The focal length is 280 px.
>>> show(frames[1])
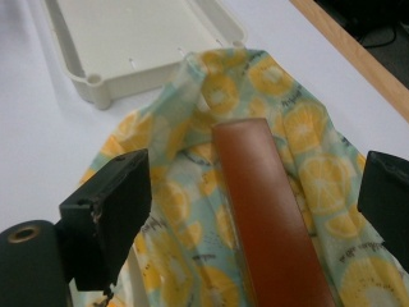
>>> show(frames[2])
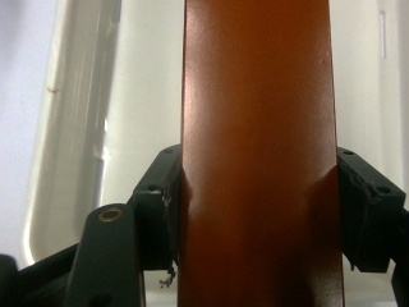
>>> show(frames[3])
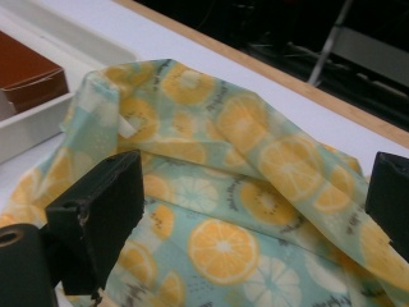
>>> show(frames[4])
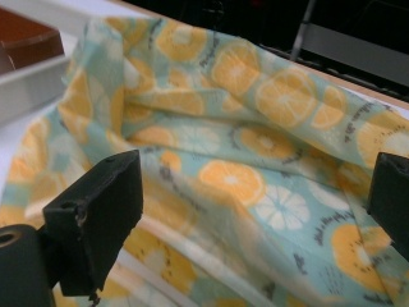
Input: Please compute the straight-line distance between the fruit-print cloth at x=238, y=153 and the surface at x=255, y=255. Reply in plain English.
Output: About 132 mm.
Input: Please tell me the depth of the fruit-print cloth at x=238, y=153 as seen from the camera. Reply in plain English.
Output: Around 233 mm.
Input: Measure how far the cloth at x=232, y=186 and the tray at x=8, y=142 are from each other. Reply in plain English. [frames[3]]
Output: It's about 178 mm.
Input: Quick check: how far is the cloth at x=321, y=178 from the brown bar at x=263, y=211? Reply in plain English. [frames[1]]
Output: Around 57 mm.
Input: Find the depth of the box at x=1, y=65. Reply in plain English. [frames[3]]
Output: About 228 mm.
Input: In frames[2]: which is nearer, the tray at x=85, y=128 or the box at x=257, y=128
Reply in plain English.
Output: The box is closer to the camera.
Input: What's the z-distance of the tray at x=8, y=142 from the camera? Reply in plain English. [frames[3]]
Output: Around 225 mm.
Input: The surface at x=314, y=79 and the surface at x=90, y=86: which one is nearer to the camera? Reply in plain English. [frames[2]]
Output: The nearer one is the surface at x=314, y=79.
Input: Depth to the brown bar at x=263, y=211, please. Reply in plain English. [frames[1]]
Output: The depth is 196 mm.
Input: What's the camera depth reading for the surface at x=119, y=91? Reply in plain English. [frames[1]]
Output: 301 mm or so.
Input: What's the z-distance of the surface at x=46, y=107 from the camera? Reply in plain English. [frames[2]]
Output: 124 mm or so.
